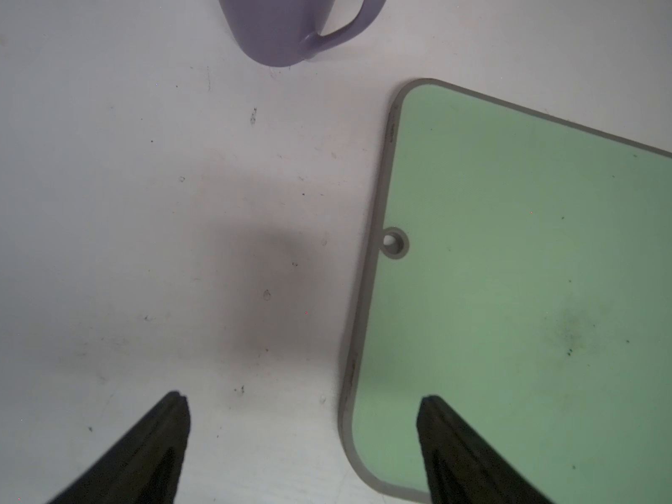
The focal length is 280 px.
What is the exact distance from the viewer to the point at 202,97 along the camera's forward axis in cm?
17.5

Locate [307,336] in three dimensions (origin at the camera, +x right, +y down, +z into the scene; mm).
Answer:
(-17, 44, 157)

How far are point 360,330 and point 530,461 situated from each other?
10.9cm

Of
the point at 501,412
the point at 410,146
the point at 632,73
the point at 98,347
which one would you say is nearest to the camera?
the point at 98,347

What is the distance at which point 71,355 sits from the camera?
13.1 cm

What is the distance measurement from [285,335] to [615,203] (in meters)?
0.236

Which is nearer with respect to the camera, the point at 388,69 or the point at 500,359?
the point at 500,359

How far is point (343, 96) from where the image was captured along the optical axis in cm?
19.6

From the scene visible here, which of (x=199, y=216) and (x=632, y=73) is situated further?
(x=632, y=73)

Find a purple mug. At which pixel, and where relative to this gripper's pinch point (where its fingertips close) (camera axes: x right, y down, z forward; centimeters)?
(286, 30), offset (-2.0, -17.1, 6.7)

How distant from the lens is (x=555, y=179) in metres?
0.207

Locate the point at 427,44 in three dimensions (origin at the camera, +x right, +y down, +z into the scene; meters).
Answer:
(0.068, -0.149, 0.222)

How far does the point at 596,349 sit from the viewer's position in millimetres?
184

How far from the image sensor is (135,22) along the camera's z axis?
0.177 metres

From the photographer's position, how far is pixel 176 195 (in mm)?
159

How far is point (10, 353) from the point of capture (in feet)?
0.412

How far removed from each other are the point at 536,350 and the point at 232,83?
243 mm

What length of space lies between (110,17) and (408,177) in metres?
0.225
